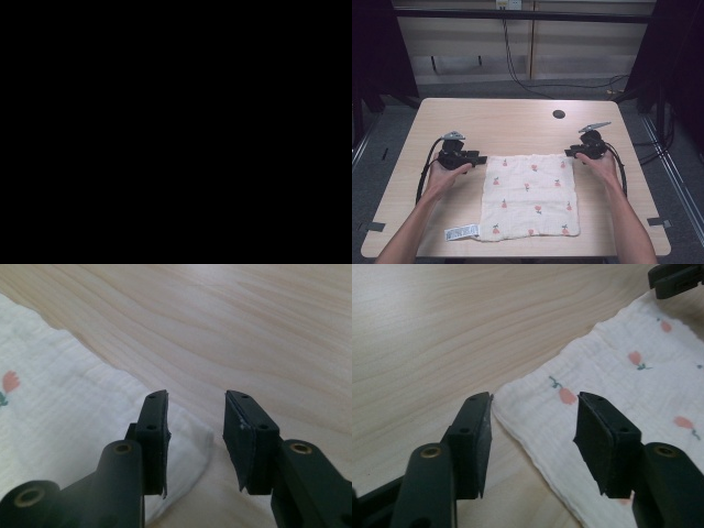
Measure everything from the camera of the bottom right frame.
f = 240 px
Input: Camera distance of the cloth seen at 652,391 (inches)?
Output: 8.8 inches
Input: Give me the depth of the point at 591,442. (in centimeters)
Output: 8.7 centimeters
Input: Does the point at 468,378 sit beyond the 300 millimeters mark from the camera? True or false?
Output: False
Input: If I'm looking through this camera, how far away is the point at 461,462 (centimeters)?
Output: 7.1 centimeters
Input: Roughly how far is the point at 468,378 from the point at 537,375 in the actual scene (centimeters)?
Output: 5.4 centimeters
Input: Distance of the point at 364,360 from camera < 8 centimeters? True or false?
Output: False
